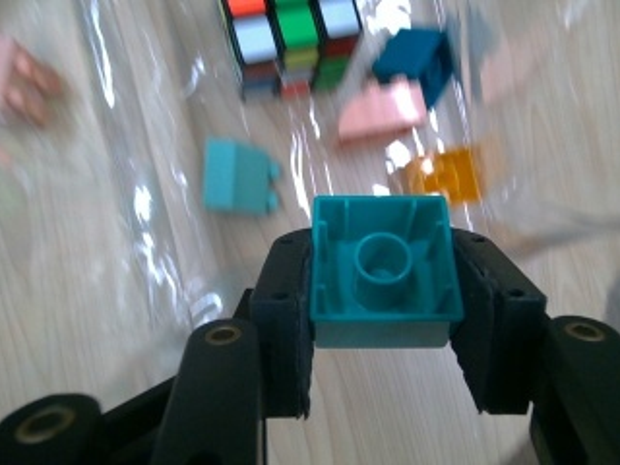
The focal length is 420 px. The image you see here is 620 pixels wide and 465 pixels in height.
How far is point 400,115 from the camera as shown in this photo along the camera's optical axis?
0.207m

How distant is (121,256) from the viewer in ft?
0.723

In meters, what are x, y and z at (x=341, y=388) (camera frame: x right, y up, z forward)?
(0.018, -0.086, 0.231)

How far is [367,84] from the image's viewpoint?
9.36 inches

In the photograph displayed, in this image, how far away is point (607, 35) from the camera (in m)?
0.260

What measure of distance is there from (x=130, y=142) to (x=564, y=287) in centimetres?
26.4

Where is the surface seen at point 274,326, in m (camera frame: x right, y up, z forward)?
(-0.006, -0.015, 0.069)

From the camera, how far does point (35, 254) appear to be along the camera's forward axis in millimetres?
216

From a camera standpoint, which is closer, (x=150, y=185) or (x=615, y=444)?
(x=615, y=444)

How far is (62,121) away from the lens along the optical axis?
0.720 feet

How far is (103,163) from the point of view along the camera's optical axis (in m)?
0.221

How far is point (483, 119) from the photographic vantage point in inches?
9.69

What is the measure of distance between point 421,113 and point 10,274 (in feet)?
0.707

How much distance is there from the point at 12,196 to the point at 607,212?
0.338 metres

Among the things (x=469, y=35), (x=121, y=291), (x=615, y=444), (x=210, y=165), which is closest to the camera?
(x=615, y=444)

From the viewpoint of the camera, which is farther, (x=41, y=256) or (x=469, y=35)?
(x=469, y=35)

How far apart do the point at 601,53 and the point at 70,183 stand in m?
0.325
